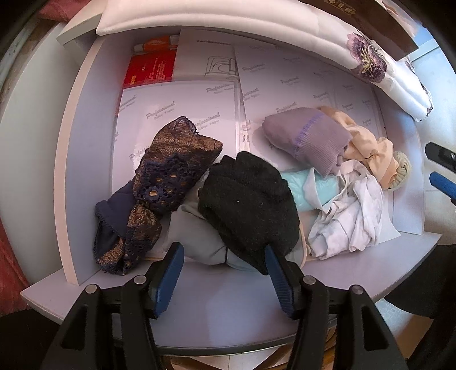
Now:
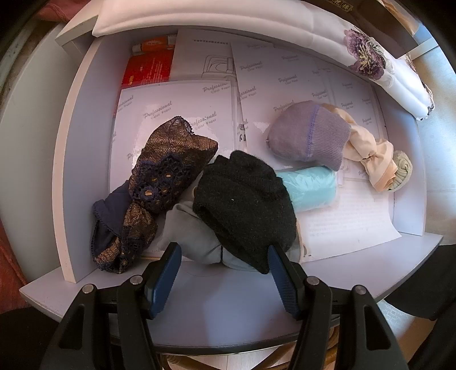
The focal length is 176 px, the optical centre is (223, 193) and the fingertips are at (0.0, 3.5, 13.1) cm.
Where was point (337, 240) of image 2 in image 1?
[339, 240]
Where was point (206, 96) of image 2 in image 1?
[209, 96]
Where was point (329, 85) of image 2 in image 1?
[330, 87]
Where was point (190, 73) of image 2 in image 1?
[193, 73]
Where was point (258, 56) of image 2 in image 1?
[260, 57]
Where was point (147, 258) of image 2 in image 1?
[150, 259]
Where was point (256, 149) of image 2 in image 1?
[260, 150]
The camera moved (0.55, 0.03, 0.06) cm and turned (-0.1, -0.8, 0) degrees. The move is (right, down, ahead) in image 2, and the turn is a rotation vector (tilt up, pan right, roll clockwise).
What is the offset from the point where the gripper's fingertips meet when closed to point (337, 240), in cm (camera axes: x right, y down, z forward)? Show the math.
Same point in image 1: (339, 240)
Lens distortion: too large to triangulate
Depth ≈ 15.5 cm
Right of the camera ≈ 12.3 cm
Down from the camera ≈ 5.1 cm
From the fingertips = (right, down, depth) - fingertips = (12.3, 5.1, 15.5) - (0.0, 3.5, 13.1) = (12.3, 1.6, 2.4) cm
Between the fingers? no
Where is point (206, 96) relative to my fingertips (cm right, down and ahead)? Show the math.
Same point in image 1: (209, 96)
Lens distortion: too large to triangulate
Depth ≈ 16.1 cm
Right of the camera ≈ -1.7 cm
Down from the camera ≈ -10.1 cm
From the fingertips = (right, down, depth) - fingertips = (-1.7, -10.1, 16.1) - (0.0, 3.5, 13.1) = (-1.7, -13.6, 3.0) cm
Between the fingers? no
